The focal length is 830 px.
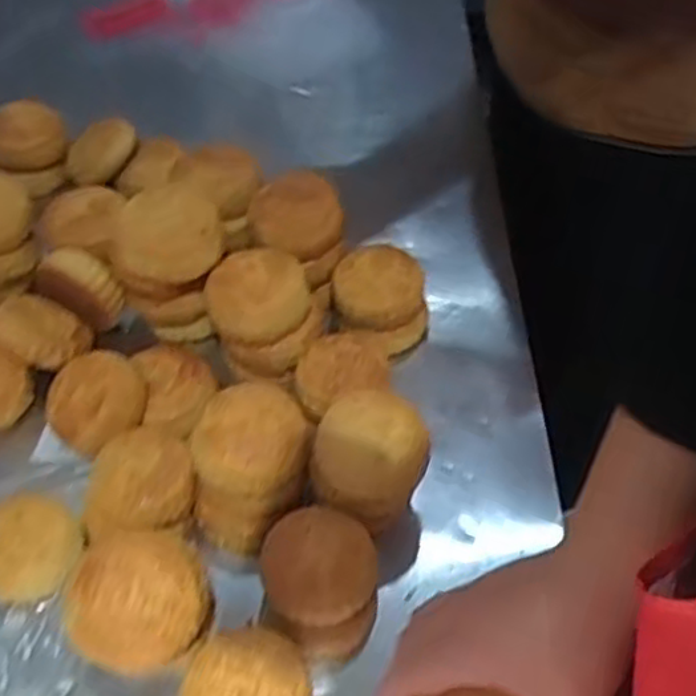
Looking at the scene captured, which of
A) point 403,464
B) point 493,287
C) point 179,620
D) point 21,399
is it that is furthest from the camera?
point 493,287

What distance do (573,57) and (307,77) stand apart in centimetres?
29.3

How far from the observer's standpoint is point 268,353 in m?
0.596

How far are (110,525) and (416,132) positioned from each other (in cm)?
46.2

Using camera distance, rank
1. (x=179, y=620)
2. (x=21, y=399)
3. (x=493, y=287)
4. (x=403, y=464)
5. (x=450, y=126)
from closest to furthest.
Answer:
(x=179, y=620), (x=403, y=464), (x=21, y=399), (x=493, y=287), (x=450, y=126)

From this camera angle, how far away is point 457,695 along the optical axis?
0.395 metres

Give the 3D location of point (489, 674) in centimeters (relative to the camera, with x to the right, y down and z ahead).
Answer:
(6.7, 15.5, 39.0)

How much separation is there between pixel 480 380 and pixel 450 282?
0.313 feet

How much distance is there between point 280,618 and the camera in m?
0.491

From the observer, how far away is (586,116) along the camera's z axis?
699 mm

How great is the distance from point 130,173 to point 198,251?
0.217m

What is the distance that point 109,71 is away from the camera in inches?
35.38

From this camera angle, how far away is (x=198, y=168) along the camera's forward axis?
648 millimetres

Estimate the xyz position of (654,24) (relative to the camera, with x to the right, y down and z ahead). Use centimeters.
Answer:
(22.6, -23.9, 61.1)

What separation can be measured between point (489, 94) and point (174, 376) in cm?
43.8

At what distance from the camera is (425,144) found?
77.8cm

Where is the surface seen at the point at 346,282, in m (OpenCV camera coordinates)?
(-0.001, -0.049, 0.618)

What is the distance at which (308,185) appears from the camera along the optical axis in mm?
617

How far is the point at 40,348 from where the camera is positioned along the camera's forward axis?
0.596m

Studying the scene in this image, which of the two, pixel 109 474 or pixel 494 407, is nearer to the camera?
pixel 109 474

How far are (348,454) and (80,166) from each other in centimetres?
40.3

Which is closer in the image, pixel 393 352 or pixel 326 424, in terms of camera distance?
pixel 326 424

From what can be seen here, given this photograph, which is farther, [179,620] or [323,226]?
[323,226]
